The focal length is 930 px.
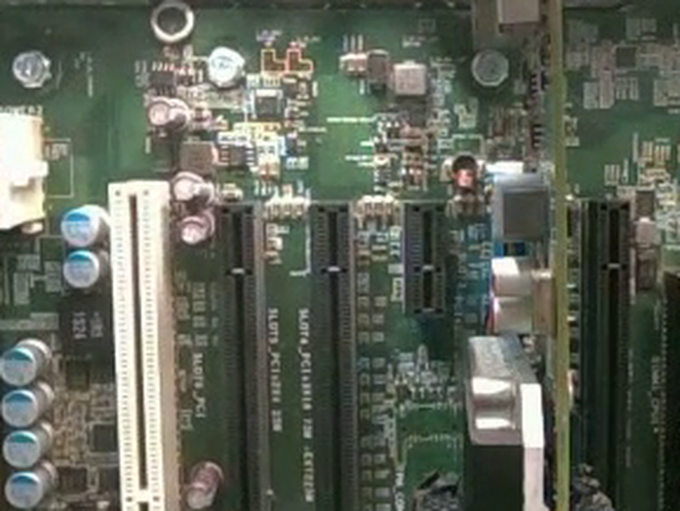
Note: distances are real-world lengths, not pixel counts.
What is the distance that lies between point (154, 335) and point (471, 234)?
2.84 inches

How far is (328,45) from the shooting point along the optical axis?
0.21 m

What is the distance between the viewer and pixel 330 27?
0.21 meters

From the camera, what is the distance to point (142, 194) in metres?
0.20

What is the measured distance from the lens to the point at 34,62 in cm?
21.0

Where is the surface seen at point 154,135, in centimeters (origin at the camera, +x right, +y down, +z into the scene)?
(-4.0, -2.7, 21.1)

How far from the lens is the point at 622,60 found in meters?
0.20

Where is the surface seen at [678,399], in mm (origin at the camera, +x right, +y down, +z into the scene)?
(77, 33, 204)

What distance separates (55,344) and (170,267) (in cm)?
3.1

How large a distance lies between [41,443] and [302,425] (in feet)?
0.19

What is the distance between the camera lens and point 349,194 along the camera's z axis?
209 millimetres

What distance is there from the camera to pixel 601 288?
0.668ft

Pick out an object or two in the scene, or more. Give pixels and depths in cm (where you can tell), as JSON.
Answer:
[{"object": "gpu", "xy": [509, 446]}, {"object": "motherboard", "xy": [349, 293], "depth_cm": 20.8}]

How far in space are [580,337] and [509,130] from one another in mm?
50

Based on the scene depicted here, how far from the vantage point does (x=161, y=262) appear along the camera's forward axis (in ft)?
0.67
